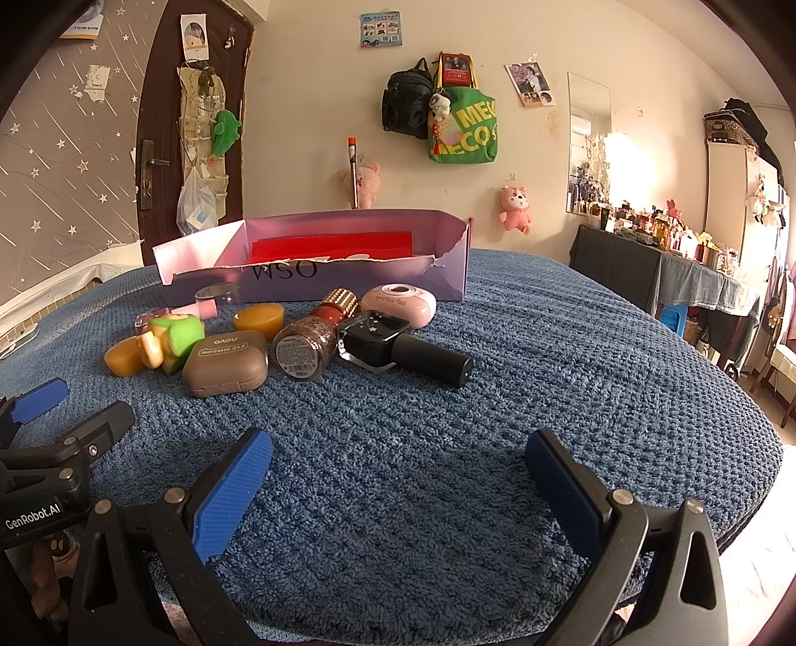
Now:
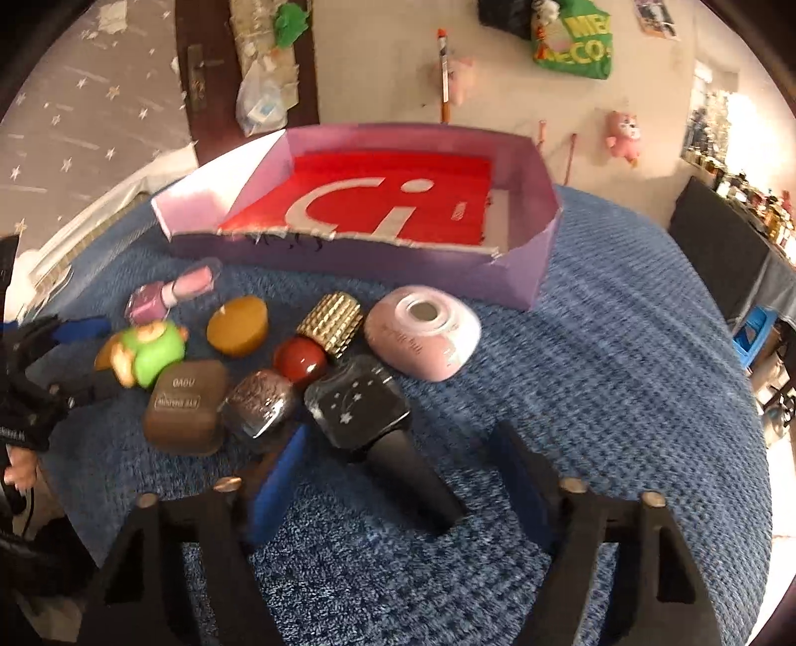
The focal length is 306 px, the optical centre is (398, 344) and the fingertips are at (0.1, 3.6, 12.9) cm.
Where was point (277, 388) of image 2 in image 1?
[322, 322]
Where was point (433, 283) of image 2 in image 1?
[398, 282]
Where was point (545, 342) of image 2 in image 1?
[479, 310]
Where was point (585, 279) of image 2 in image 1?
[495, 285]
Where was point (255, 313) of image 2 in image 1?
[276, 307]
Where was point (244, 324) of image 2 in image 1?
[268, 312]
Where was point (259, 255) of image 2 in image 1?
[255, 291]
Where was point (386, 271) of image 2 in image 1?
[361, 287]
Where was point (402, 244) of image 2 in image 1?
[375, 261]
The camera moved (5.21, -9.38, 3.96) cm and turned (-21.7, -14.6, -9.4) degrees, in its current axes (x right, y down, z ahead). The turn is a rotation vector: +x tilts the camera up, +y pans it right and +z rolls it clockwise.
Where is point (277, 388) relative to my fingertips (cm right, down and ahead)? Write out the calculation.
Match in image 1: (322, 322)
Lens distortion: small
Corrected for the turn = (322, 322) rotated by (21.7, 14.6, 9.4) degrees = (413, 191)
Disparity in y = 191 − 388 = -197 px
Pixels from centre = 191 − 344 = -153 px
Depth = (focal length × move down − pixels from centre × move ahead) / disparity = (306 × (-9.38) − (-153) × 3.96) / (-197) = (-2870.28 − (-605.88)) / (-197) = -2264.4 / (-197) = 11.5 cm
Right of the camera ≈ -4.9 cm
Down from the camera ≈ 1.8 cm
From the fingertips = (right, down, depth) − fingertips = (-4.9, 1.8, 11.5) − (0.1, 3.6, 12.9) = (-5.0, -1.8, -1.4) cm
Between the fingers? no
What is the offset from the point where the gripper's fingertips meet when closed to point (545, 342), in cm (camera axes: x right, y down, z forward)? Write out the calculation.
Match in image 1: (479, 310)
Lens distortion: small
Corrected for the turn = (479, 310) rotated by (21.7, 14.6, 9.4) degrees = (605, 194)
Disparity in y = 194 − 342 = -148 px
Pixels from centre = 194 − 344 = -150 px
Depth = (focal length × move down − pixels from centre × move ahead) / disparity = (306 × (-9.38) − (-150) × 3.96) / (-148) = (-2870.28 − (-594)) / (-148) = -2276.28 / (-148) = 15.4 cm
Right of the camera ≈ 8.0 cm
Down from the camera ≈ -0.1 cm
From the fingertips = (right, down, depth) − fingertips = (8.0, -0.1, 15.4) − (0.1, 3.6, 12.9) = (7.9, -3.7, 2.5) cm
Between the fingers? no
